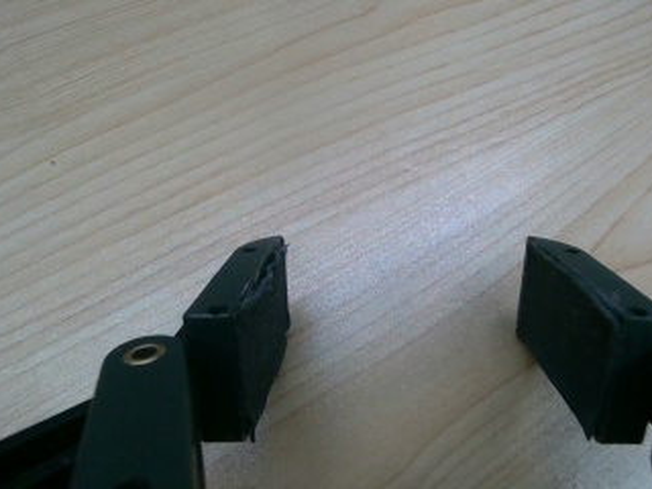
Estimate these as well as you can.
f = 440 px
Q: Can you tell how far the surface at [390, 453] is from the camera?
A) 14.2 cm
B) 21.7 cm
C) 9.3 cm
A: C) 9.3 cm
Q: What's the length of the vector from the surface at [390, 453] to the surface at [343, 365]?
A) 4.7 cm
B) 2.1 cm
C) 1.0 cm
A: B) 2.1 cm
Q: What's the depth to the surface at [624, 345]?
A) 2.9 cm
B) 9.0 cm
C) 6.2 cm
D) 4.3 cm
A: C) 6.2 cm
Q: i need the depth for the surface at [565, 168]
A) 6.3 cm
B) 12.8 cm
A: B) 12.8 cm
Q: Depth of the surface at [92, 39] from the viewer?
A) 17.3 cm
B) 11.6 cm
A: A) 17.3 cm
Q: Any idea how far the surface at [92, 39] is from the surface at [514, 331]?
A) 3.8 cm
B) 8.3 cm
C) 1.8 cm
D) 18.0 cm
A: D) 18.0 cm
Q: Between the surface at [565, 168] and the surface at [624, 345], how far is it?
A) 5.0 cm
B) 8.1 cm
C) 13.1 cm
D) 3.1 cm
A: B) 8.1 cm
Q: Which is at less depth: the surface at [343, 365] or the surface at [235, 157]?
A) the surface at [235, 157]
B) the surface at [343, 365]
A: B) the surface at [343, 365]
